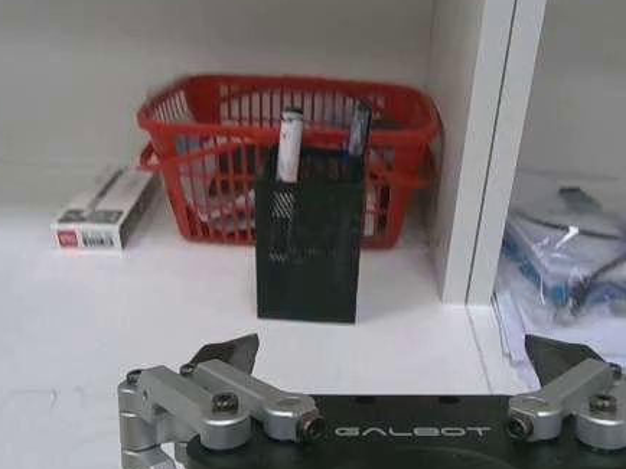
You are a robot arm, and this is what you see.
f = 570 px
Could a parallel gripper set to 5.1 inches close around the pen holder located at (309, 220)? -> Yes
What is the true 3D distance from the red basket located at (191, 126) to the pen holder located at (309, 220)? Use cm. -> 13.2 centimetres
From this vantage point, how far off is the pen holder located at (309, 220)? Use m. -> 0.374 metres
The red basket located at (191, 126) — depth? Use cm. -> 43.0 centimetres
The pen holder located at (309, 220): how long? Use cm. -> 12.7 centimetres
